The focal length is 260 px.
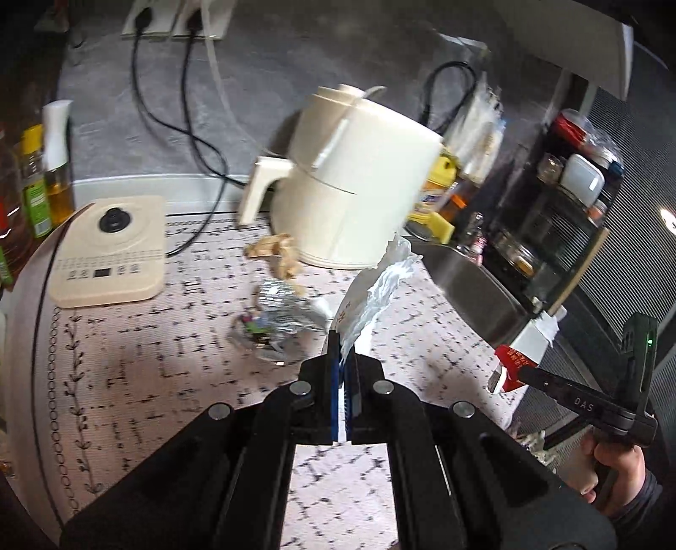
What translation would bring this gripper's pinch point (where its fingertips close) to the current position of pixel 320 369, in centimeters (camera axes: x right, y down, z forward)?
(-0.6, 0.2, -3.7)

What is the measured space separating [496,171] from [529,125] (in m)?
0.23

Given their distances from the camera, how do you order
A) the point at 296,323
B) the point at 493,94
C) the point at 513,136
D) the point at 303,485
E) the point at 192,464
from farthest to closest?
the point at 513,136 > the point at 493,94 > the point at 296,323 > the point at 303,485 > the point at 192,464

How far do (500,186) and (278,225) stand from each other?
2.386 feet

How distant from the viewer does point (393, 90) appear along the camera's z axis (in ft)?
1.57

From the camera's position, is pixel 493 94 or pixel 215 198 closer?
pixel 215 198

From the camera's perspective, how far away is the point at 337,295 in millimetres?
382

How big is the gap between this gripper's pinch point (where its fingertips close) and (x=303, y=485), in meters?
0.16

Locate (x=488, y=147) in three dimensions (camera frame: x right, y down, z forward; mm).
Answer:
(469, -386, 643)

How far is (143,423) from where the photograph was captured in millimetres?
150

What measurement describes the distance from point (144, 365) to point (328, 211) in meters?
0.29

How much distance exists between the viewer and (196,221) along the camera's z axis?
393 mm

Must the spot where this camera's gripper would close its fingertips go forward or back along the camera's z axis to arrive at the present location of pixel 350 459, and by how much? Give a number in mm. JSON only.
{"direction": "forward", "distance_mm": 71}

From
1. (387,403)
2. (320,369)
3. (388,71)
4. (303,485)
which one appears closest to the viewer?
(387,403)

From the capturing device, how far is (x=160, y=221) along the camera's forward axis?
31.6 centimetres

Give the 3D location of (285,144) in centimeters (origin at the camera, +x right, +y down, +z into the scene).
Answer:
(-10.3, -25.2, 46.7)

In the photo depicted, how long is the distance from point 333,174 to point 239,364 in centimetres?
25.0

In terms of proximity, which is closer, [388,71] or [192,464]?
[192,464]

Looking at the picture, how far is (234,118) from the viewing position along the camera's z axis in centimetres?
37.8

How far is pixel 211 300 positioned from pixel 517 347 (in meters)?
0.58

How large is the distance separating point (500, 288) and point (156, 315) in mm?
794

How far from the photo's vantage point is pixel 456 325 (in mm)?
425

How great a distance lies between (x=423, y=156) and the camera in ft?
1.06

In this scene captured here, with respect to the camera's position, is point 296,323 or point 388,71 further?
point 388,71

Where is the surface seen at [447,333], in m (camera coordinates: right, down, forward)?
(0.183, 0.103, 0.398)

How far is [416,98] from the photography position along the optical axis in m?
0.52

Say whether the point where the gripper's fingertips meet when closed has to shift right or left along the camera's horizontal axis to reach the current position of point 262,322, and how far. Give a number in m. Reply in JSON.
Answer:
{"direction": "left", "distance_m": 0.078}
